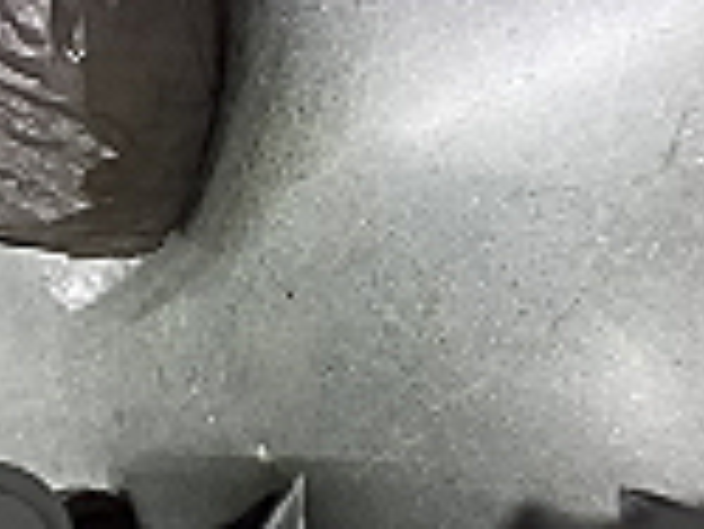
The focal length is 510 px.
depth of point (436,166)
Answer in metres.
approximately 0.377 m
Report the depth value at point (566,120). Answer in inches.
approximately 12.5 in
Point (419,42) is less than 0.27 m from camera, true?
no
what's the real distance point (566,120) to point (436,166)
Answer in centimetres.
approximately 9.7 cm
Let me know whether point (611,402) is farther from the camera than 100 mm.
yes
